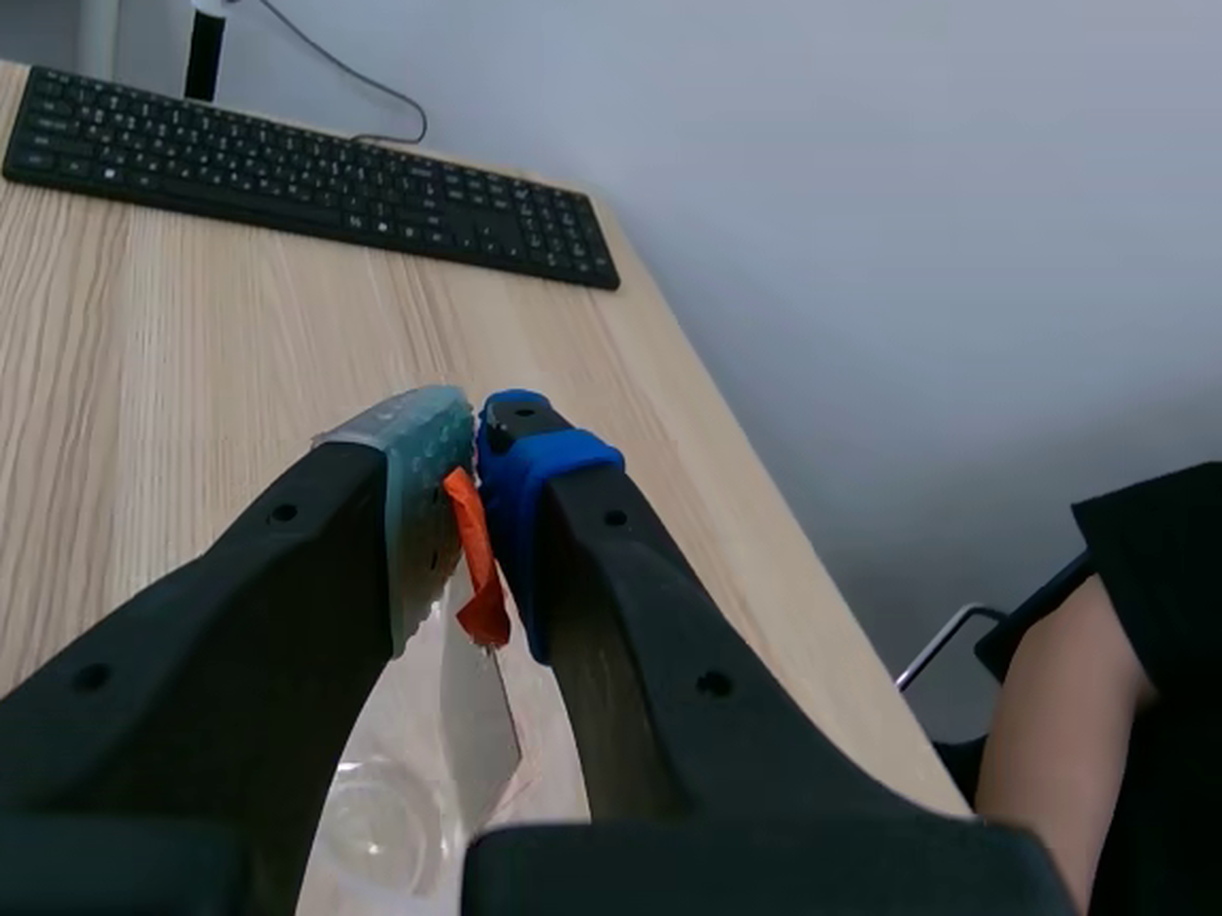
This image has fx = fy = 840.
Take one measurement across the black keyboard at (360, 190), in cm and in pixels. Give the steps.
Physical size ≈ 40.6 cm
Opposite edges: (16, 122), (602, 239)
Apparent size = sqrt((602 - 16)^2 + (239 - 122)^2) = 598 px
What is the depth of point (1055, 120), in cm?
60.6
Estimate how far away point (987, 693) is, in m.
0.798
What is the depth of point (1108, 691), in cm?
54.6
